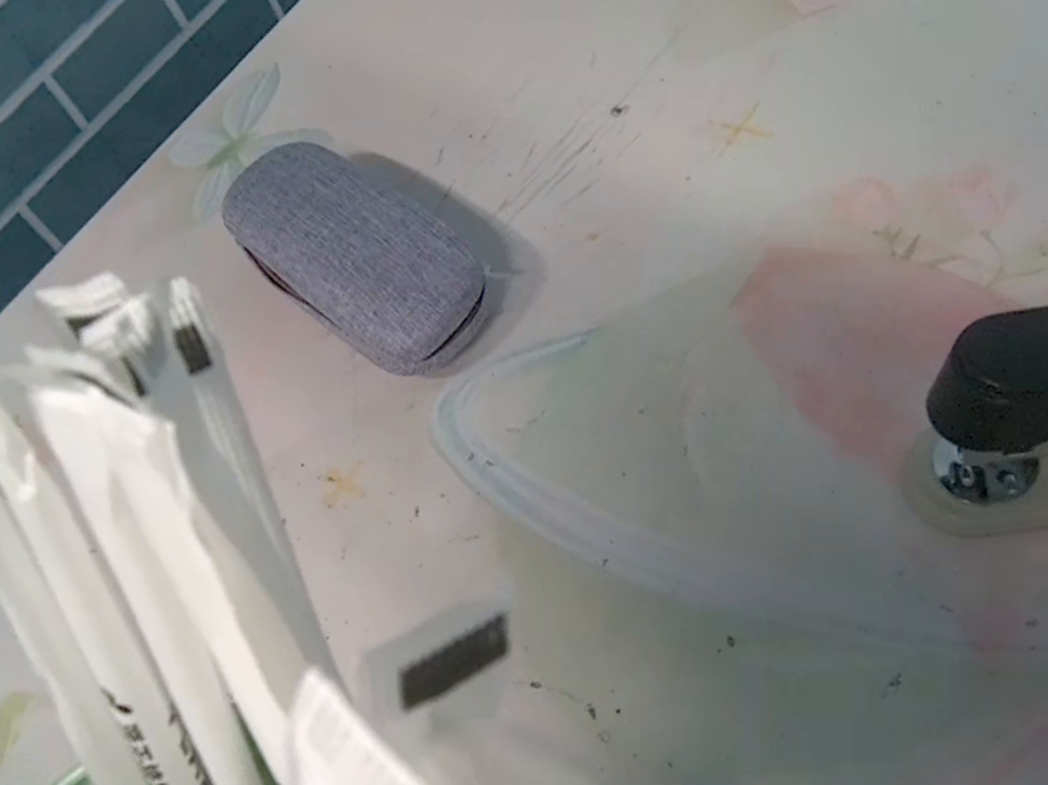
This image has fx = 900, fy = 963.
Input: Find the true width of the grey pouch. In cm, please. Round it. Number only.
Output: 6
